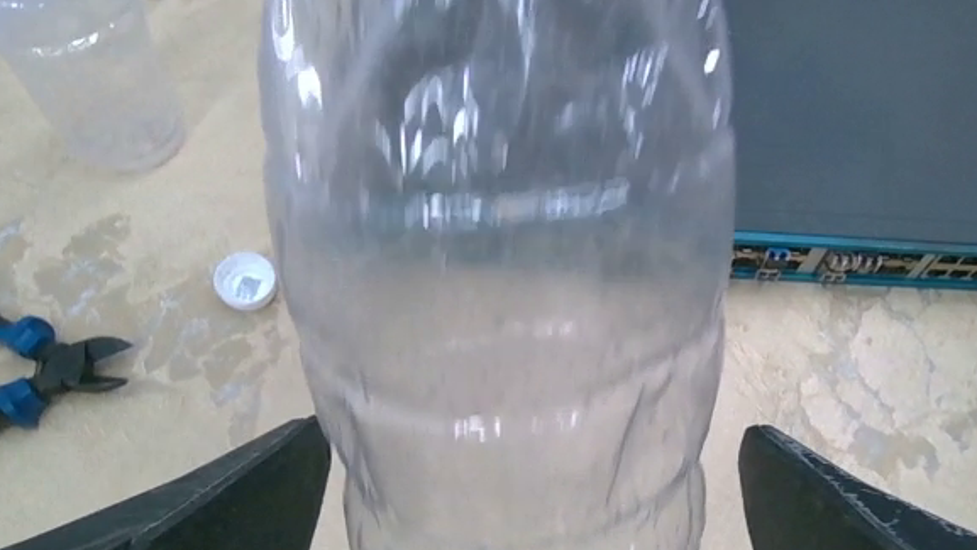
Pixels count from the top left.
Tell me the sideways distance I'd have to cover to line up with the pliers. Measure in cm. 25.2 cm to the left.
Is the white cap less than 70 cm from the gripper's fingertips? (Y/N) Y.
After going 20 cm forward, am I still short of the bottle at pixel (63, 5)? (Y/N) Y.
